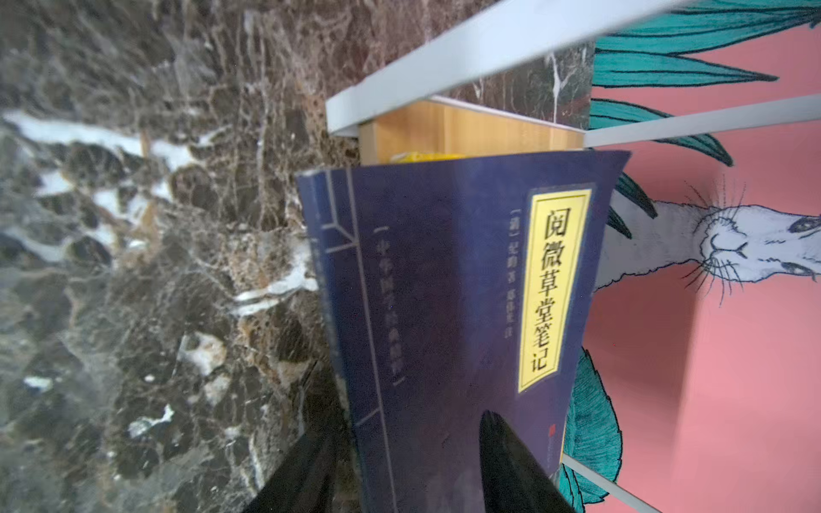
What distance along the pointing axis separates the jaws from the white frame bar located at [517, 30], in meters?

0.009 m.

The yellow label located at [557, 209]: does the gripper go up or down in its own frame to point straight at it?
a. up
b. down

a

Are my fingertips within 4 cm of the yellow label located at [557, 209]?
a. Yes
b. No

b

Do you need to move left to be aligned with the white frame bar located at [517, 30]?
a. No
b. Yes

a

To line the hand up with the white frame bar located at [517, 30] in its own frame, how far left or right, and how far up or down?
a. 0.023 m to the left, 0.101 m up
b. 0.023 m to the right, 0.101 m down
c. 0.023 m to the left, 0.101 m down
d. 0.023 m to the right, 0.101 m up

d

